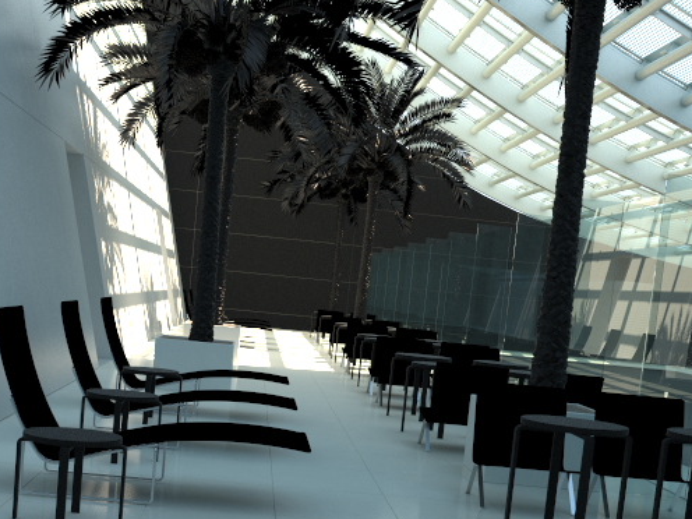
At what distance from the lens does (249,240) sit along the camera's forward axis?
40714 millimetres

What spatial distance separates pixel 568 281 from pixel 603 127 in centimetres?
1861

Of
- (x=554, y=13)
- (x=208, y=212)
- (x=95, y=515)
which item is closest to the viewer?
(x=95, y=515)

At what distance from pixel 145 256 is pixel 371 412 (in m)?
14.4

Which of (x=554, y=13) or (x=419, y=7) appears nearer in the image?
(x=419, y=7)

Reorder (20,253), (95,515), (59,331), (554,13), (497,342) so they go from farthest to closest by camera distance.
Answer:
1. (554,13)
2. (497,342)
3. (59,331)
4. (20,253)
5. (95,515)

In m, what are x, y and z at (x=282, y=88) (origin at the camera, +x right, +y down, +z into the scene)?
(-0.94, -2.47, 18.59)

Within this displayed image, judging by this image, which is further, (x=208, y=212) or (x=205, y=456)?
(x=208, y=212)

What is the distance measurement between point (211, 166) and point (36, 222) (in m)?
2.61

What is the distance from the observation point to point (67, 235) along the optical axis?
16.7m

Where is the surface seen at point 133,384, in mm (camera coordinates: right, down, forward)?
(-2275, 1332, 12929)

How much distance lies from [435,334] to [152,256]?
10.4 m

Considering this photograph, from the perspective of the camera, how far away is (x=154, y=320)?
28.2m

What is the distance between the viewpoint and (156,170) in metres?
36.3

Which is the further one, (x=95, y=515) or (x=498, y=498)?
(x=498, y=498)

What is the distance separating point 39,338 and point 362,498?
6065 mm

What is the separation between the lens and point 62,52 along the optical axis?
15.5 metres

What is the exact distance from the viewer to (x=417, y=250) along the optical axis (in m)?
27.1

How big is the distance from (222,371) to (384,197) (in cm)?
2428

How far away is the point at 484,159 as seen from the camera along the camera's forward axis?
122 ft

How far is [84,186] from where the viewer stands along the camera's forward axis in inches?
779

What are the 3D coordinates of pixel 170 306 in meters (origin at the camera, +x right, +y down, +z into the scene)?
(-5.09, 1.38, 35.52)

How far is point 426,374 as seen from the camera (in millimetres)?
14497
